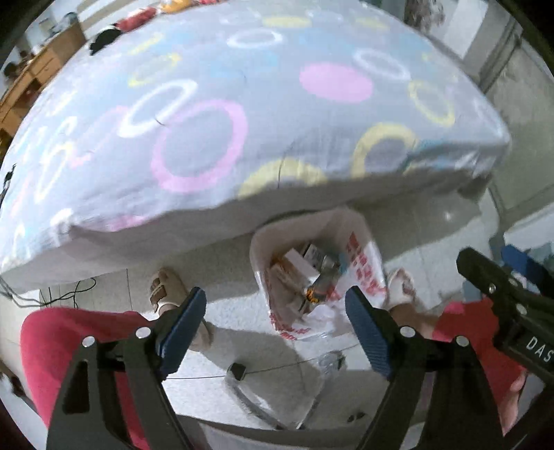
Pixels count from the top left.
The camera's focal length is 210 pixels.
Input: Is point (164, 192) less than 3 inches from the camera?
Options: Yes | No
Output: No
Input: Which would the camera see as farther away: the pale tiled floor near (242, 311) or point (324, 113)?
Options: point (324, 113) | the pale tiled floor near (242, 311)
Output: the pale tiled floor near (242, 311)
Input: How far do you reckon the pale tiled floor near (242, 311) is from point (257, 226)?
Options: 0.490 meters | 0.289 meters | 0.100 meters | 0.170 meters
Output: 0.289 meters
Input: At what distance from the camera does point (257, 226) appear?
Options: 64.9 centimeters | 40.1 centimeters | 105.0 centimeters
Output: 40.1 centimeters
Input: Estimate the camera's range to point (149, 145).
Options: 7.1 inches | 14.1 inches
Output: 7.1 inches
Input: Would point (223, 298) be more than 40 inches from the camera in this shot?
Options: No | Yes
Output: No
